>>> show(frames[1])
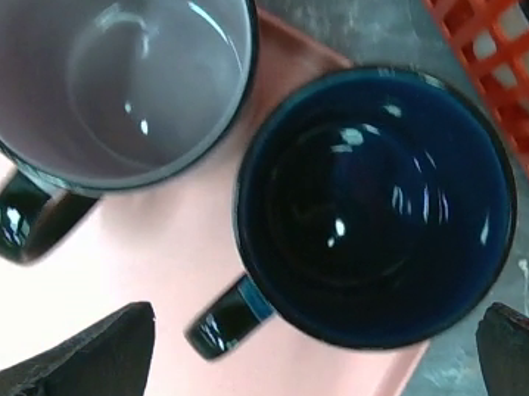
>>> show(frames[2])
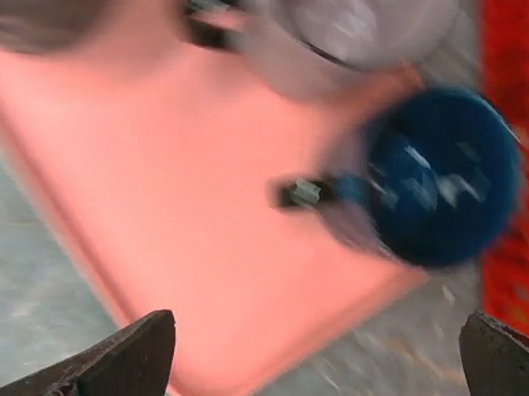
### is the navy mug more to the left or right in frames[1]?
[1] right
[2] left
1

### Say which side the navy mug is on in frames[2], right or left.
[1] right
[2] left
1

